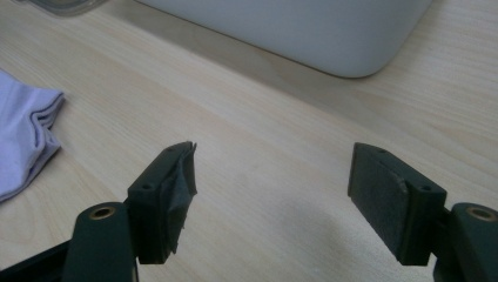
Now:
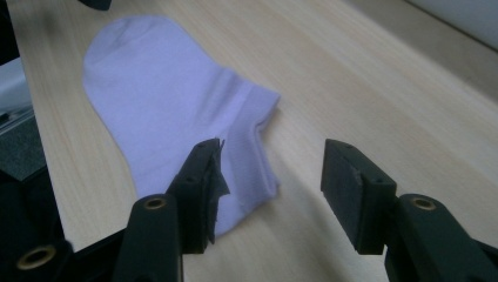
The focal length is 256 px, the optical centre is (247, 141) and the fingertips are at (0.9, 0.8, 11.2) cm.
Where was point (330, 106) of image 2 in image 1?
[105, 90]
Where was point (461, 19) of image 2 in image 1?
[184, 14]
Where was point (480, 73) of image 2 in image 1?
[202, 44]
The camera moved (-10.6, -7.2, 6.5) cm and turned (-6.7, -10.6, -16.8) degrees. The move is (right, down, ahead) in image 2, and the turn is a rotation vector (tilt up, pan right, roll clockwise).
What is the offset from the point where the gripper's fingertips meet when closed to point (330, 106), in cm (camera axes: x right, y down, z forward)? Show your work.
In image 1: (105, 90)
Lens distortion: small
Corrected for the turn = (105, 90) rotated by (6.7, 10.6, 16.8) degrees = (181, 32)
Shift in x = 181 - 330 = -149 px
Pixels from centre = 181 - 247 = -66 px
Depth = (focal length · move right - pixels from centre · move ahead) / shift = (256 · (-10.6) - (-66) · 6.5) / (-149) = (-2713.6 - (-429)) / (-149) = -2284.6 / (-149) = 15.3 cm
Right of the camera = (x - centre x) · depth / focal length = (330 - 247) · 15.3 / 256 = 5.0 cm
Down from the camera = (y - centre y) · depth / focal length = (106 - 141) · 15.3 / 256 = -2.1 cm
Offset = (right, down, depth) - fingertips = (5.0, -2.1, 15.3) - (0.9, 0.8, 11.2) = (4.1, -2.9, 4.1) cm
Between the fingers? no
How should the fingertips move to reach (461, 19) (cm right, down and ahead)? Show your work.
In image 1: (184, 14)
Lens distortion: small
Corrected for the turn = (184, 14) rotated by (6.7, 10.6, 16.8) degrees = (275, -30)
Shift in x = 275 - 461 = -186 px
Pixels from centre = 275 - 247 = 28 px
Depth = (focal length · move right - pixels from centre · move ahead) / shift = (256 · (-10.6) - 28 · 6.5) / (-186) = (-2713.6 - 182) / (-186) = -2895.6 / (-186) = 15.6 cm
Right of the camera = (x - centre x) · depth / focal length = (461 - 247) · 15.6 / 256 = 13.0 cm
Down from the camera = (y - centre y) · depth / focal length = (19 - 141) · 15.6 / 256 = -7.4 cm
Offset = (right, down, depth) - fingertips = (13.0, -7.4, 15.6) - (0.9, 0.8, 11.2) = (12.1, -8.2, 4.4) cm
Between the fingers? no
